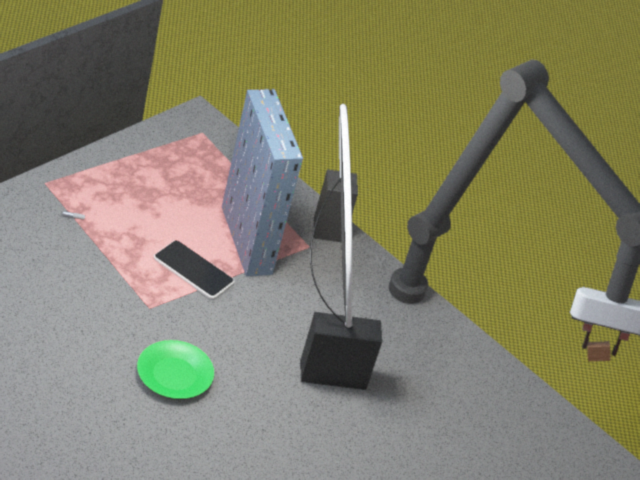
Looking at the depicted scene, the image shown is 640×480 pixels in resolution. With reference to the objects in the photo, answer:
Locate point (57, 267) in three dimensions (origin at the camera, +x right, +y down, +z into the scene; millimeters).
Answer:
(-510, 53, 3236)

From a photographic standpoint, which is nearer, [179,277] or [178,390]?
[178,390]

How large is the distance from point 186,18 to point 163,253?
2.115 metres

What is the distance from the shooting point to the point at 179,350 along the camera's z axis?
3.129m

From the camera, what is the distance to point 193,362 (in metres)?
3.120

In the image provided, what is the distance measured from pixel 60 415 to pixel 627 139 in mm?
2817

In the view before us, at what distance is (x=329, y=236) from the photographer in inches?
135.53

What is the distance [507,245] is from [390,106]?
650mm

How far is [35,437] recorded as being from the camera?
2924mm

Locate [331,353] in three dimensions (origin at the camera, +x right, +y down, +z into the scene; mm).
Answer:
(21, 211, 3094)

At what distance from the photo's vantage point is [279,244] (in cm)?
328.3

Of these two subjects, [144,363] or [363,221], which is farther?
[363,221]

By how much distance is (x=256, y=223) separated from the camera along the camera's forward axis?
3.239 meters

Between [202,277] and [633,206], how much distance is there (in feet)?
2.861

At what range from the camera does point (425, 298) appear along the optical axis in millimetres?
3387

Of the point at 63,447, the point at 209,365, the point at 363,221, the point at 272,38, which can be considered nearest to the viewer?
the point at 63,447

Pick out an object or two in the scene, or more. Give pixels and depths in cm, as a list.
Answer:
- plate (175, 369): 310.2 cm
- block (598, 351): 303.5 cm

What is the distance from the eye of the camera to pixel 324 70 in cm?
524.2
